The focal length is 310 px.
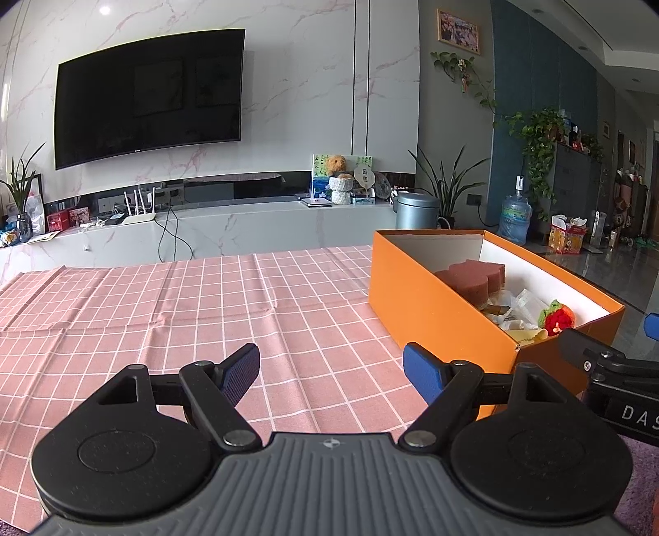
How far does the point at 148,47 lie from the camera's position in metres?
1.13

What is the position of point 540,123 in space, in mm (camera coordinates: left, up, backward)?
(-1801, 1302, -1938)

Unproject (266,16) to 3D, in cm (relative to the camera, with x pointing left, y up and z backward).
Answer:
(38.6, 156.1, -133.0)

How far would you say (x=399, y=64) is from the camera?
167.0cm

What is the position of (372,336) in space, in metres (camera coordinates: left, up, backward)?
(-0.054, -0.078, -0.388)

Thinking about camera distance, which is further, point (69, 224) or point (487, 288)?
point (69, 224)

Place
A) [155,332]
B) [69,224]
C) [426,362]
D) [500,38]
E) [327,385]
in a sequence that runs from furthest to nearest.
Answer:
[500,38]
[69,224]
[155,332]
[327,385]
[426,362]

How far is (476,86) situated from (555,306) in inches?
93.04

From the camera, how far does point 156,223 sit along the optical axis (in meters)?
1.42

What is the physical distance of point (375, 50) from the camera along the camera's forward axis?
1593 millimetres

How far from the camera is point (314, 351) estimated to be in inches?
14.05

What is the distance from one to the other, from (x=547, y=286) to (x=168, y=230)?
161.4cm

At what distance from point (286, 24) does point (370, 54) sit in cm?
57.5

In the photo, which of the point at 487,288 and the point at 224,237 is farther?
the point at 224,237

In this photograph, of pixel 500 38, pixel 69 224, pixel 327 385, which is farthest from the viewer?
pixel 500 38

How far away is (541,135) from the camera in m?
1.98

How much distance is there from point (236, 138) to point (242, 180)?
0.925ft

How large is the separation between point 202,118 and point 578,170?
3.16m

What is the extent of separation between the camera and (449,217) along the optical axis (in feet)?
6.40

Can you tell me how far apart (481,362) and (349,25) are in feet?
6.86

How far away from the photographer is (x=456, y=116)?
193.5cm

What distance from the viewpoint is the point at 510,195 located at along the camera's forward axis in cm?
232.4

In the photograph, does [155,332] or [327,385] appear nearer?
[327,385]
